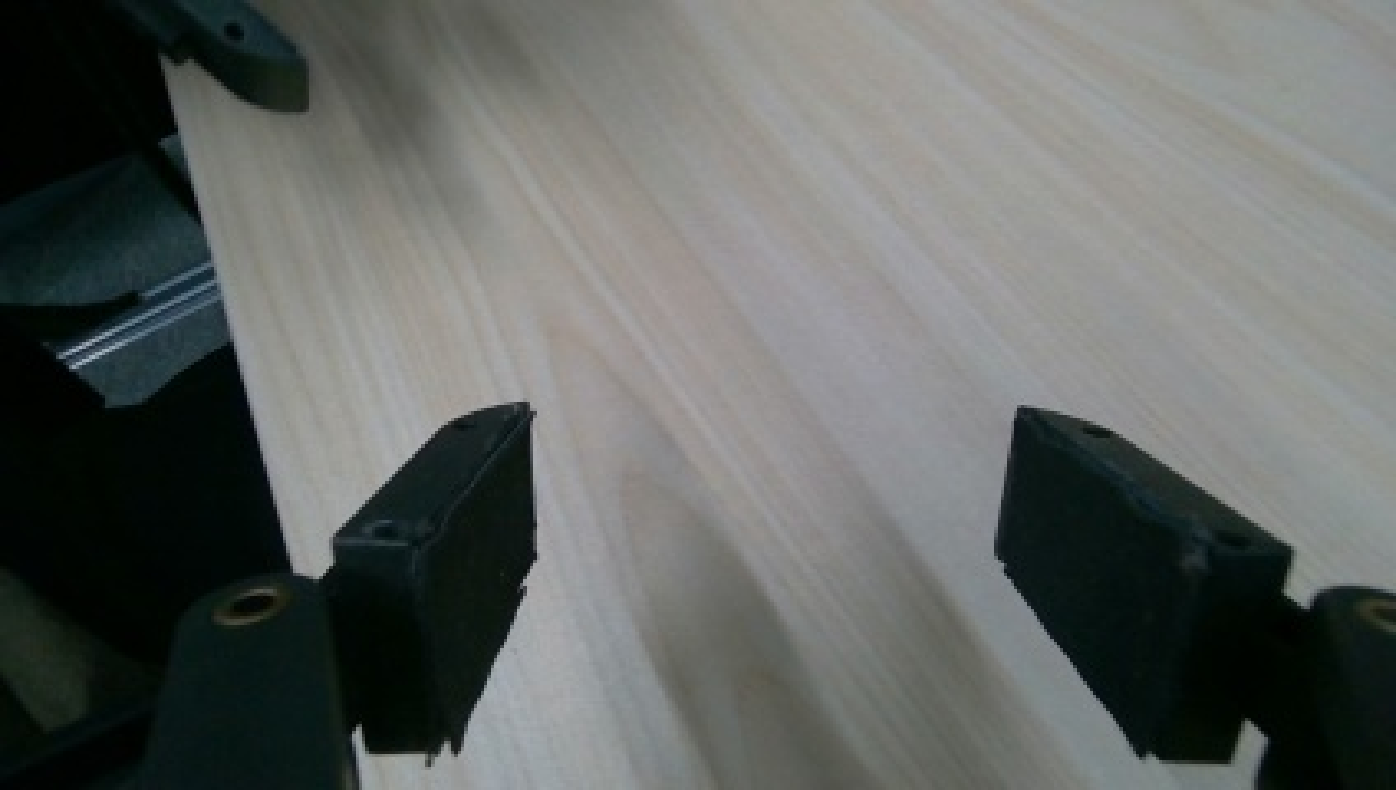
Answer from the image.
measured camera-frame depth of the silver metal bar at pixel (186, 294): 1.05 metres
